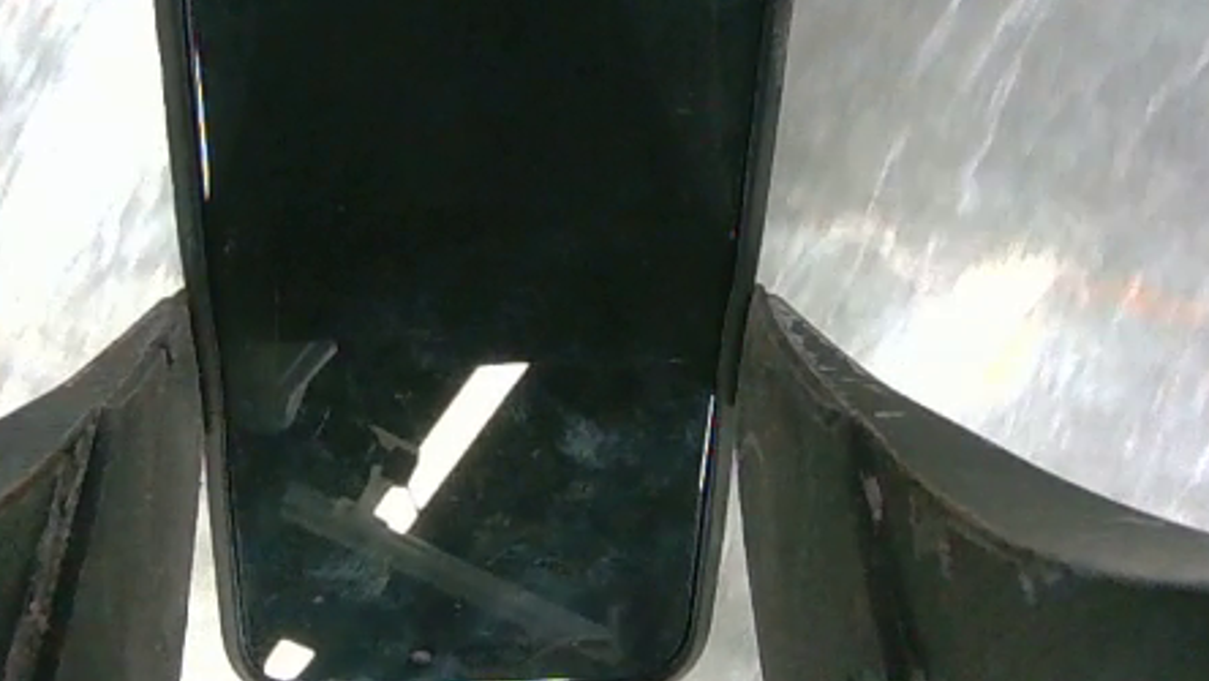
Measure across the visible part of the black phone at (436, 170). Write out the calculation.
Physical span ≈ 7.4 cm
Edges: (172, 170), (769, 170)
Span in pixels = 769 − 172 = 597 px
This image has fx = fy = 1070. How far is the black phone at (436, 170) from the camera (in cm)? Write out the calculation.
Distance from the camera = focal length × physical span / span in pixels = 1070 × 7.4 / 597 = 13.3 cm
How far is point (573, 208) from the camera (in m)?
0.134
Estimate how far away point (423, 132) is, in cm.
12.9
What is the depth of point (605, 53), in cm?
12.7
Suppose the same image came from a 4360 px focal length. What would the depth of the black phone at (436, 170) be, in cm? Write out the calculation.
Distance from the camera = focal length × physical span / span in pixels = 4360 × 7.4 / 597 = 54.0 cm
